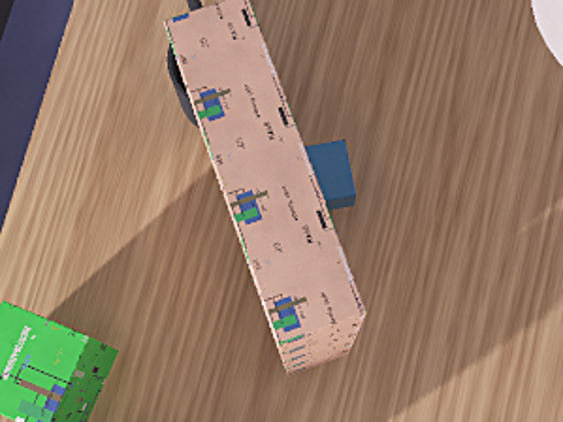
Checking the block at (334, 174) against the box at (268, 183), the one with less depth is the box.
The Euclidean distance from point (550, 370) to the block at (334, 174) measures 9.7 inches.
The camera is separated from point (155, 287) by 36.9 inches.
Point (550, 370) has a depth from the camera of 36.0 inches.
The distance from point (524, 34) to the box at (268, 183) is 16.7 inches.
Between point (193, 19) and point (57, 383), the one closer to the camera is point (193, 19).
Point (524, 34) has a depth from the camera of 38.4 inches.
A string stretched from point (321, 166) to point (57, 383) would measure 10.9 inches.
